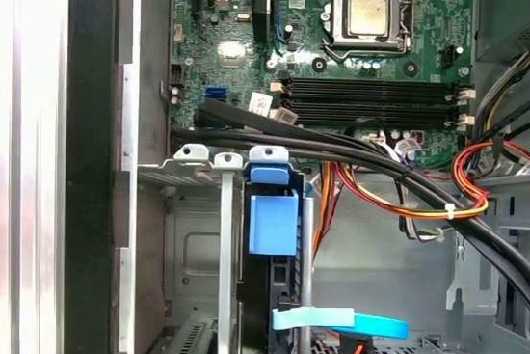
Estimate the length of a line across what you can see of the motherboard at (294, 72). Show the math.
Actual span ≈ 24.2 cm
Opposite edges: (171, 69), (469, 77)
Span in pixels = √((469 - 171)² + (77 - 69)²) = 298 px
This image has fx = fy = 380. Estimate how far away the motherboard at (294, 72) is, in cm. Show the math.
Distance = focal length × actual span / span in pixels = 380 × 24.2 / 298 = 30.9 cm
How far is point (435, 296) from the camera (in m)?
0.33
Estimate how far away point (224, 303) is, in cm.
17.3
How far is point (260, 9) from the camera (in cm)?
24.1
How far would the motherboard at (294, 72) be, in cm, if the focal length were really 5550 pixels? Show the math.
Distance = focal length × actual span / span in pixels = 5550 × 24.2 / 298 = 450.7 cm
